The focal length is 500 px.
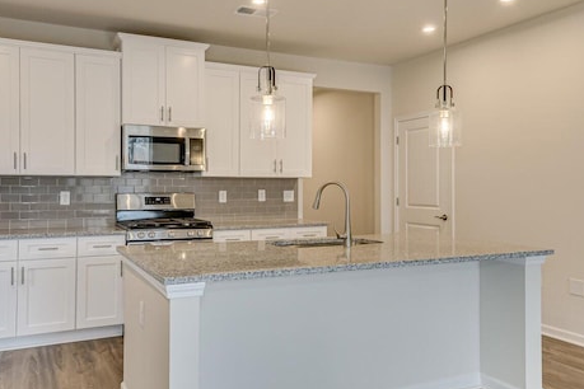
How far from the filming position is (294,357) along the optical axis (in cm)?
265

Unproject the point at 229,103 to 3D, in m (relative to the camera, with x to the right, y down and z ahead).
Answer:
(-0.62, -0.90, 4.89)

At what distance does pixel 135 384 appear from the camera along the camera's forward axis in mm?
2682

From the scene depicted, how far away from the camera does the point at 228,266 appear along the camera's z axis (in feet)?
7.08

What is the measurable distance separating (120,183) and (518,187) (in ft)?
12.0

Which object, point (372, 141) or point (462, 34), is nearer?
point (462, 34)

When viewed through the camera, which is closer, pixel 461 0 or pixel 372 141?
pixel 461 0

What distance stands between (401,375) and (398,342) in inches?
7.8

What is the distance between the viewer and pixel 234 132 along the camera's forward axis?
16.2 ft

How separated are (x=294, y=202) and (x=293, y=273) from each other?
3.48 metres

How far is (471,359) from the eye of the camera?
10.4 feet

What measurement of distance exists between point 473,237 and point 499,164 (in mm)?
759

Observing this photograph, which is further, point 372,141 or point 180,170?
point 372,141

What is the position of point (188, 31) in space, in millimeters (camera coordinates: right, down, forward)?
(-973, -1543, 4610)

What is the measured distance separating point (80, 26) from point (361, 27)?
257 cm

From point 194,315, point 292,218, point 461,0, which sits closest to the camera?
point 194,315

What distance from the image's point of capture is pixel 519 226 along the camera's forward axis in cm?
456

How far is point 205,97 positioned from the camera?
4.71 meters

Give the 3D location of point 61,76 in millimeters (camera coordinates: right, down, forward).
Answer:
(-1956, -1000, 4130)

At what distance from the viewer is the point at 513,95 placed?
4579mm

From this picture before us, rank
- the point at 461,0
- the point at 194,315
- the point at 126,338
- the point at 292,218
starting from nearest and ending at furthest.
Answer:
1. the point at 194,315
2. the point at 126,338
3. the point at 461,0
4. the point at 292,218

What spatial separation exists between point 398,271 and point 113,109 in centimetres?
287

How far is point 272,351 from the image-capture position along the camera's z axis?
2.59 m
